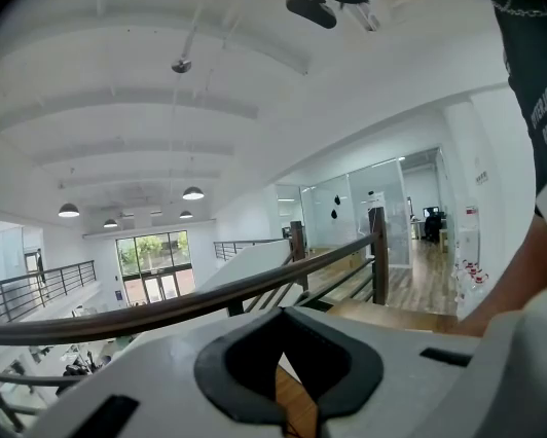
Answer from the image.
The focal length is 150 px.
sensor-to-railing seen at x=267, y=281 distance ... 60 cm
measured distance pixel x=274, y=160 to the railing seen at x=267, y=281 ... 280 cm
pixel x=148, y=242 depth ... 607 cm
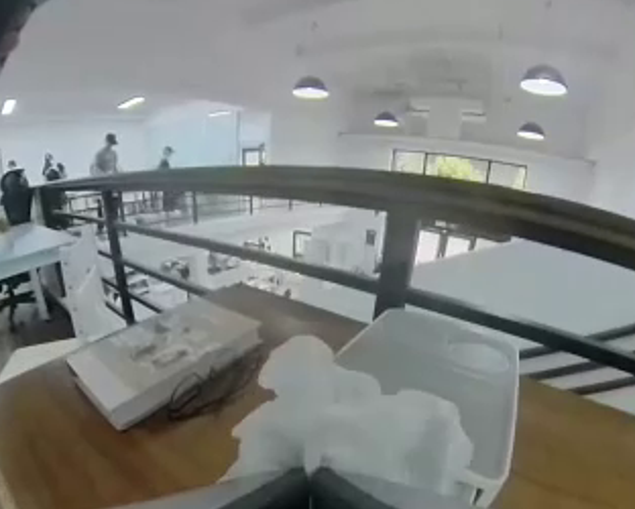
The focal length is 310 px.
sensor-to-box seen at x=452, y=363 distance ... 35 cm
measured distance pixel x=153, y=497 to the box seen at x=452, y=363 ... 38 cm
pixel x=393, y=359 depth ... 35 cm
